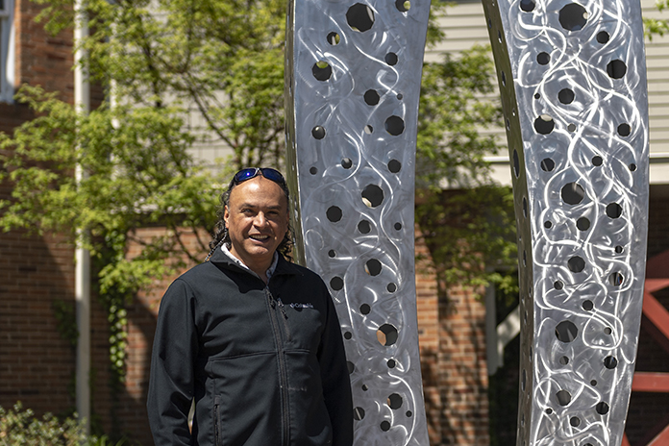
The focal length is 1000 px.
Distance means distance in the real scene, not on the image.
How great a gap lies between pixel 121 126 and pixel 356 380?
5373 millimetres

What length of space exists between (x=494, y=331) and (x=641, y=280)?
740cm

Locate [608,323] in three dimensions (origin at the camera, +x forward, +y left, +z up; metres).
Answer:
(3.93, -1.08, -0.39)

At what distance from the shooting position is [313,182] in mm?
3744

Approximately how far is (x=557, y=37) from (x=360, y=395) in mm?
1610

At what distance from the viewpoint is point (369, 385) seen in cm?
373

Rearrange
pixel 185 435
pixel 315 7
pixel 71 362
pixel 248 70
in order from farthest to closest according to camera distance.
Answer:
1. pixel 71 362
2. pixel 248 70
3. pixel 315 7
4. pixel 185 435

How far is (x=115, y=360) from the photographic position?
10.6 m

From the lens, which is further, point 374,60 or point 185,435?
point 374,60

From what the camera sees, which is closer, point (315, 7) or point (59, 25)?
point (315, 7)

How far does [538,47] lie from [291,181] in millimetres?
1119

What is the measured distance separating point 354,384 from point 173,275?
252 inches

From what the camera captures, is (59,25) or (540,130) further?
(59,25)

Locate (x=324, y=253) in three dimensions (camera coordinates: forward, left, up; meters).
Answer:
(3.72, 0.04, -0.11)

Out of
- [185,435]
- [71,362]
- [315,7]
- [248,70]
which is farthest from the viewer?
[71,362]

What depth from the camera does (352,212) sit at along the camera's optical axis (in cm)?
376

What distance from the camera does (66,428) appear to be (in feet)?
33.7

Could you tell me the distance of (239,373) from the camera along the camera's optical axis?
280 centimetres

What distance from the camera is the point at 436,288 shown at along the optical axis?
10600mm

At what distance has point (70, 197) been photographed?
29.1 ft

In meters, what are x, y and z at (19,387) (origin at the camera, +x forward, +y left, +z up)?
(10.05, 3.20, -1.68)

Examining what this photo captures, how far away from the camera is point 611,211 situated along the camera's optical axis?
13.0 feet

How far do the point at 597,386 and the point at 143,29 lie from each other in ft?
19.7
